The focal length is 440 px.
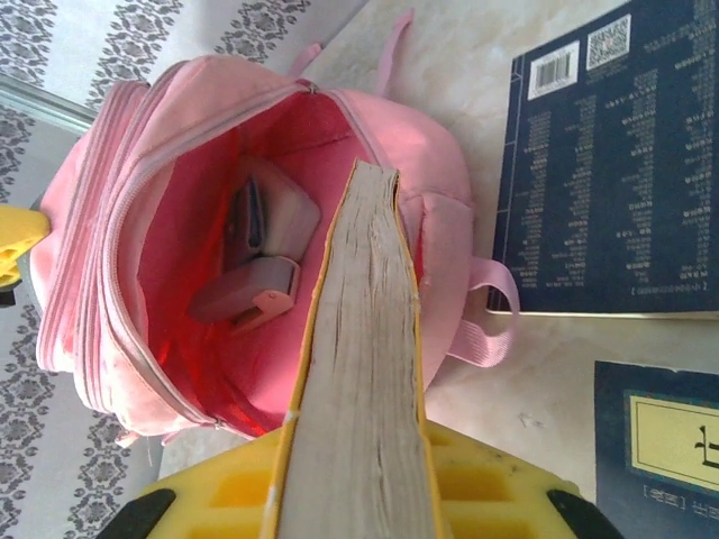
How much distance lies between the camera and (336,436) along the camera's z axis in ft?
0.191

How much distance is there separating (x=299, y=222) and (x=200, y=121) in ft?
0.309

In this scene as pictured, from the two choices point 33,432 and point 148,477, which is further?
point 148,477

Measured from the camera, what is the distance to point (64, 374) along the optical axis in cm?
71.4

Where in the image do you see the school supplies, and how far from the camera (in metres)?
(253,271), 0.294 metres

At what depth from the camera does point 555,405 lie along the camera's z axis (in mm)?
240

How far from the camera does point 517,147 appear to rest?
0.298 meters

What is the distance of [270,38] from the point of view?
64.6 centimetres

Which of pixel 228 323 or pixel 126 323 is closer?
pixel 126 323

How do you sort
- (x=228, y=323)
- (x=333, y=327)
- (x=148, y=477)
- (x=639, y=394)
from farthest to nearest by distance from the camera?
(x=148, y=477) > (x=228, y=323) > (x=639, y=394) > (x=333, y=327)

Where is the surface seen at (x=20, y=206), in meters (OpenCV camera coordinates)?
(-0.568, -0.114, 0.733)

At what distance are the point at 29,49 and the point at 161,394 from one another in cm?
73.5

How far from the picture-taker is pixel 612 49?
0.258 m

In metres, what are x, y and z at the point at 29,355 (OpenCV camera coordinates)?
(-0.522, 0.128, 0.691)

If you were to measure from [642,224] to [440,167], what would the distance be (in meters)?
0.108

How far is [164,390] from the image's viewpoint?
242 millimetres

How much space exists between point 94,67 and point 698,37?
810mm

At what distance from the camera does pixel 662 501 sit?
18.0 cm
